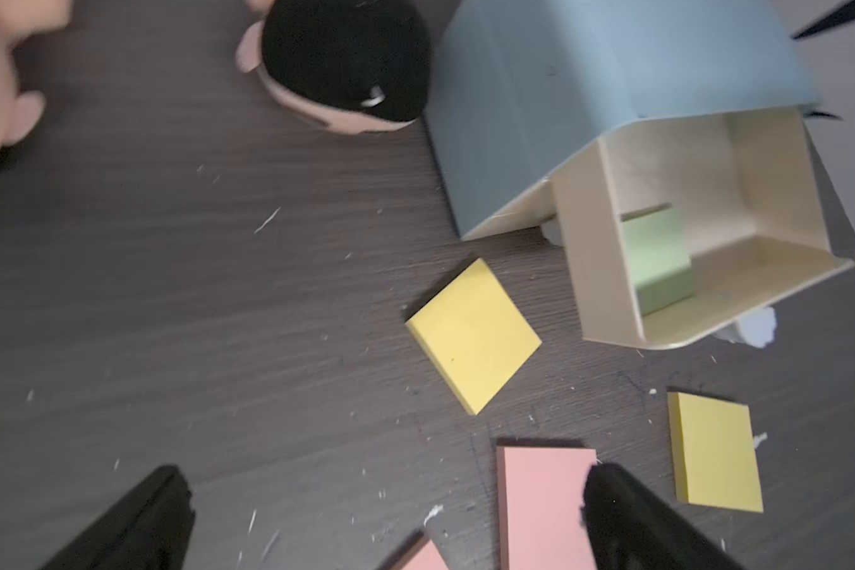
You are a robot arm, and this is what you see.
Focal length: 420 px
**Question:** How far is the plush toy seen at (x=337, y=50) from the end effector fingertips, in cm? Number only.
**Answer:** 22.1

